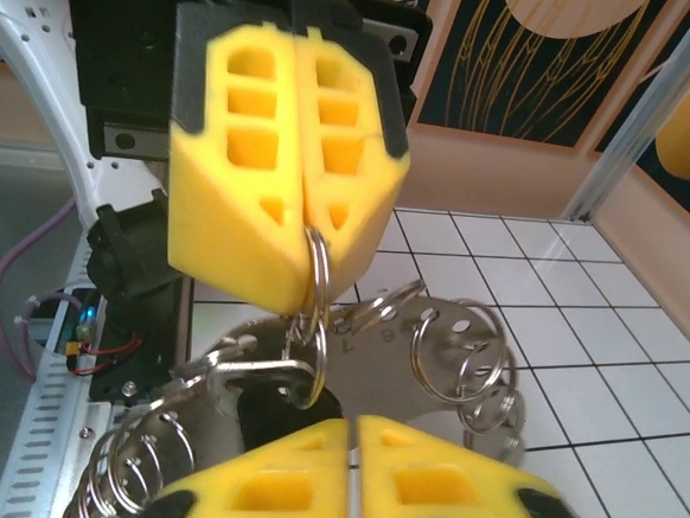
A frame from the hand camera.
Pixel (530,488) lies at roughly 6 centimetres from the camera.
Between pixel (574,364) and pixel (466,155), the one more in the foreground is pixel (574,364).
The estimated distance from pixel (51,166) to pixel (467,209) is 63 centimetres.
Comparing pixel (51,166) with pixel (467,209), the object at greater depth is pixel (467,209).
